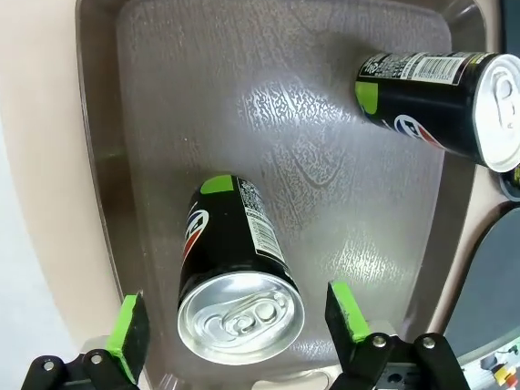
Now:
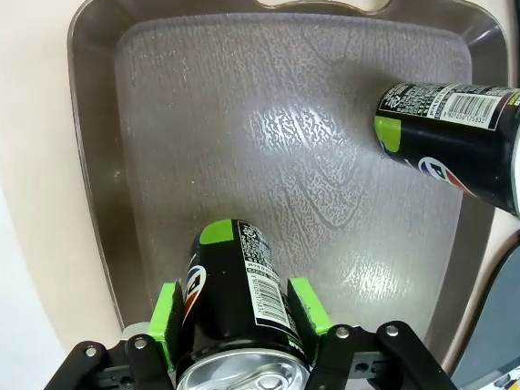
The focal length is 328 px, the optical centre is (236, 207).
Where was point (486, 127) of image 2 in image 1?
[450, 82]
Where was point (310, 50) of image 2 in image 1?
[296, 21]
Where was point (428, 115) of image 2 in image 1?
[401, 77]
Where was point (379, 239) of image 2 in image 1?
[361, 200]
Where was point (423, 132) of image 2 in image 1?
[398, 93]
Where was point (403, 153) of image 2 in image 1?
[381, 114]
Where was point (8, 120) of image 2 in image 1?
[15, 83]
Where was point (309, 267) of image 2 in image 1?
[293, 224]
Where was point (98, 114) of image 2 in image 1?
[101, 75]
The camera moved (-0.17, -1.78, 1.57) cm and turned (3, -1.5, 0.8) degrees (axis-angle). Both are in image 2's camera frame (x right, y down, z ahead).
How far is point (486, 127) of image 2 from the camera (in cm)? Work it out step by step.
Match in image 1: (450, 82)
Lens distortion: too large to triangulate
Depth by eye: about 9.7 cm
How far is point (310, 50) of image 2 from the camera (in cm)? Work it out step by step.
Match in image 1: (296, 21)
Lens distortion: too large to triangulate
Depth by eye: about 17.5 cm
